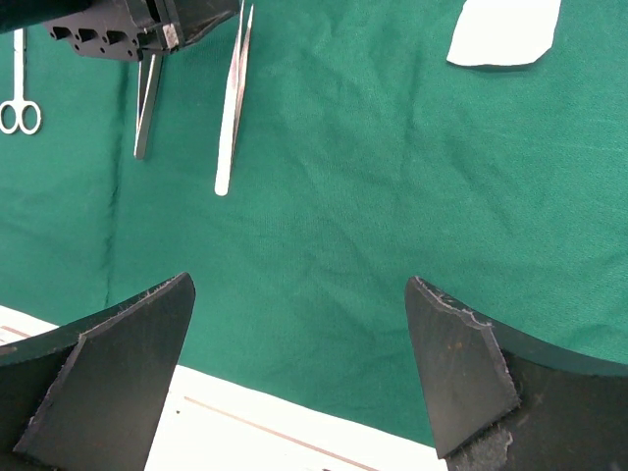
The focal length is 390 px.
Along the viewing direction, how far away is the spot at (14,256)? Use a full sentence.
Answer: The distance between the lens and the spot at (14,256) is 14.1 in.
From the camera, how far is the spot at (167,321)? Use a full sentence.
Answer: Looking through the camera, the spot at (167,321) is about 4.9 in away.
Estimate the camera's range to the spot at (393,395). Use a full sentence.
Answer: The camera's distance to the spot at (393,395) comes out to 9.9 in.
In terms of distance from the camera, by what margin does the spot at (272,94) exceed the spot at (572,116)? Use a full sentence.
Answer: The spot at (272,94) is farther from the camera than the spot at (572,116) by 2.2 in.
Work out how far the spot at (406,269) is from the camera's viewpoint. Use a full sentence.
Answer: The spot at (406,269) has a depth from the camera of 9.6 in.
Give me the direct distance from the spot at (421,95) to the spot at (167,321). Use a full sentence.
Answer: The real-world distance between the spot at (421,95) and the spot at (167,321) is approximately 7.6 in.
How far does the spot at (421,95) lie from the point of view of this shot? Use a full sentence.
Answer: The spot at (421,95) lies at roughly 9.2 in from the camera.
